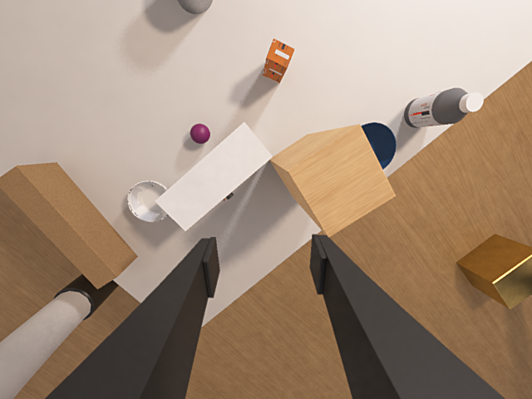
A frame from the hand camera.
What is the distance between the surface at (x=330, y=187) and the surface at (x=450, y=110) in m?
0.314m

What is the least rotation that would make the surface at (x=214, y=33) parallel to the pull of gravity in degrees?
90 degrees

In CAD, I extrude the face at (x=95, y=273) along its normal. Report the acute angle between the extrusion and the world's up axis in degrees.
0 degrees

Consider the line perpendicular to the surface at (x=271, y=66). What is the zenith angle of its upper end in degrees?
90 degrees

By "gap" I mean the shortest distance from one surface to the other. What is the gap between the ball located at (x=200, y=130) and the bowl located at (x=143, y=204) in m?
0.111m

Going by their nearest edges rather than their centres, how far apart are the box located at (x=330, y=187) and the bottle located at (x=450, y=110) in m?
0.202m

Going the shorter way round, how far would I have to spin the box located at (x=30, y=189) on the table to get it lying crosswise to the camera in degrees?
58 degrees

